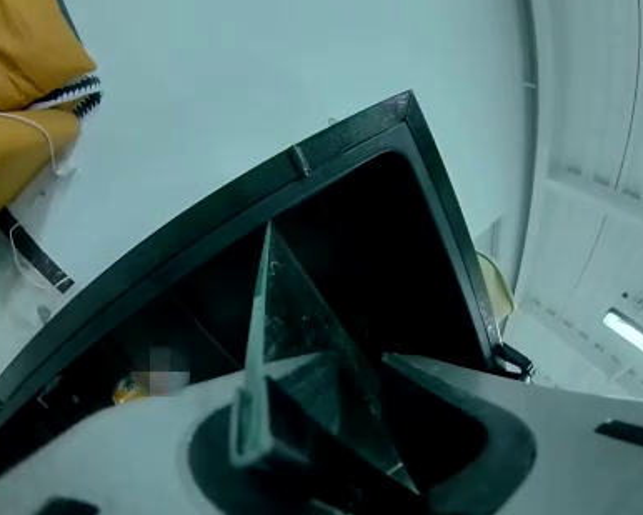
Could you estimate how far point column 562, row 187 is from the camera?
About 51.5 inches

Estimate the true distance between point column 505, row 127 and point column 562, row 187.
About 28.2 inches

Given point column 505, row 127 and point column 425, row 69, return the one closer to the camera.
Point column 425, row 69

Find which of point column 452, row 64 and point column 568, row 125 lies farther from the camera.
Point column 568, row 125

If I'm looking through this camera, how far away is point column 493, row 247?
About 87.6 inches

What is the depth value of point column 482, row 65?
About 35.1 inches

